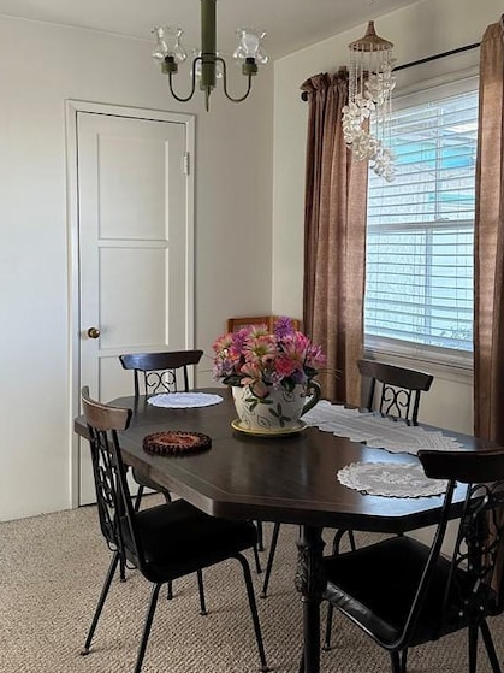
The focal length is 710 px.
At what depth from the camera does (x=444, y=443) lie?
7.85 feet

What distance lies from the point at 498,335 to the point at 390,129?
1.27 meters

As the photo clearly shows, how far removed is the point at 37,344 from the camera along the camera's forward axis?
376cm

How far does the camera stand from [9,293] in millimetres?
3644

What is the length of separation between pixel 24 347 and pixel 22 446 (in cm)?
53

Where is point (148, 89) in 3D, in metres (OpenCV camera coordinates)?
(-0.59, -1.41, 3.93)

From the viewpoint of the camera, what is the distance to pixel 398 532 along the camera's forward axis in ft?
6.08

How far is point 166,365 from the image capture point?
3.35 meters

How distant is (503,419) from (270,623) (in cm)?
123

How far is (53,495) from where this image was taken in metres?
3.89

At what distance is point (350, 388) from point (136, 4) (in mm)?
2200

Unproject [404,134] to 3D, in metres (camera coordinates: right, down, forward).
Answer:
(0.76, -1.01, 3.49)

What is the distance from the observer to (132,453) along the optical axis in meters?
2.37

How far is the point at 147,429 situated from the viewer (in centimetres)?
264

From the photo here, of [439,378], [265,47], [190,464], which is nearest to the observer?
[190,464]

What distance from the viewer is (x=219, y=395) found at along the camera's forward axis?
126 inches

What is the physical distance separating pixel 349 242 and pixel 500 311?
41.0 inches

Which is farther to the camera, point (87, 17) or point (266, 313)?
point (266, 313)

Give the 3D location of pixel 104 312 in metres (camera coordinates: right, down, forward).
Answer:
(-0.83, -0.14, 3.94)

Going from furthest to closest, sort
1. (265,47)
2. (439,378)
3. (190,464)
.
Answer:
(265,47)
(439,378)
(190,464)

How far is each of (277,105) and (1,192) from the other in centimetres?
180

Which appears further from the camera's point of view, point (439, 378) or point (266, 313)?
point (266, 313)

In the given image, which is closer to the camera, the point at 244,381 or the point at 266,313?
the point at 244,381
